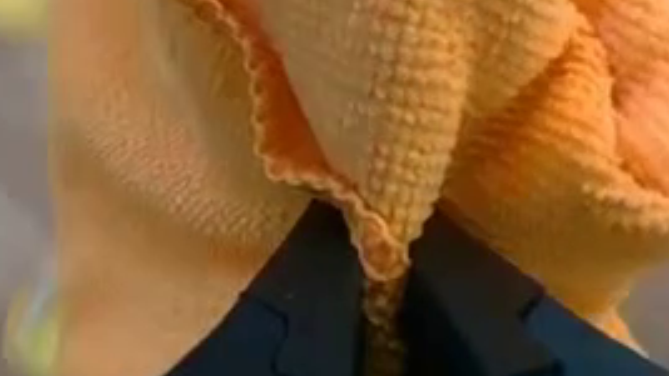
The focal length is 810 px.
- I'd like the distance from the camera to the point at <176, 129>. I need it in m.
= 0.126
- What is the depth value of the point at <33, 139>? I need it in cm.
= 36.7
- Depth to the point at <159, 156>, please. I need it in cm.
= 12.9
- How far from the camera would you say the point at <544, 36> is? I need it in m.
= 0.093
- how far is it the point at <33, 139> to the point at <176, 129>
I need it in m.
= 0.267
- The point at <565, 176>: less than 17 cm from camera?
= Yes.
